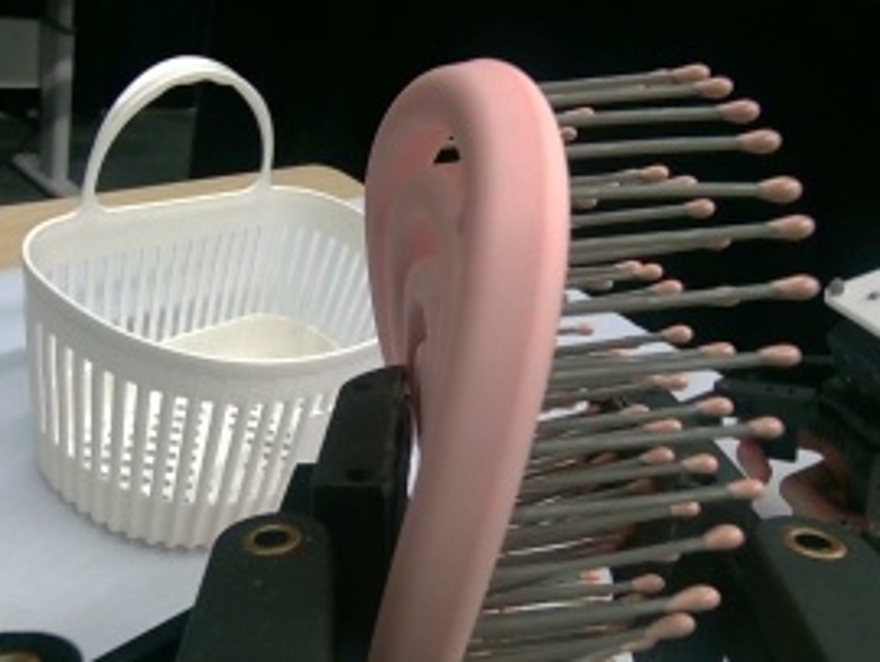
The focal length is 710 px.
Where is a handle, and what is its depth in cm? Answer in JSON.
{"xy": [184, 70], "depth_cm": 25.7}
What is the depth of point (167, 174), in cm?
198.6
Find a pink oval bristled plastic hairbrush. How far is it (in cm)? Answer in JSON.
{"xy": [510, 445], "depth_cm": 5.8}
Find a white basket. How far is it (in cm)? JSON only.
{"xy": [200, 321], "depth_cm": 34.4}
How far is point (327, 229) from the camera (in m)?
0.352
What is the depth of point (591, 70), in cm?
131.2
